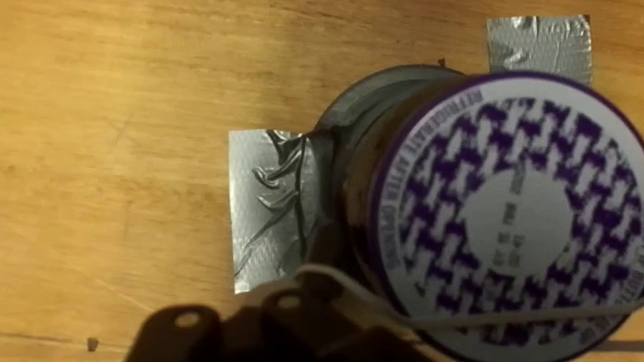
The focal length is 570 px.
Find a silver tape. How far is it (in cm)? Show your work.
Pixel: (542, 43)
Opposite edges: (489, 51), (591, 51)
Span in pixels = 591 - 489 = 102 px
Physical span ≈ 4.7 cm
Depth = focal length × physical span / span in pixels = 570 × 4.7 / 102 = 26.3 cm
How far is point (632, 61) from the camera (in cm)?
25.8
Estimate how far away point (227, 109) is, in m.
0.239
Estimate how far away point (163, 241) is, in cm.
23.8
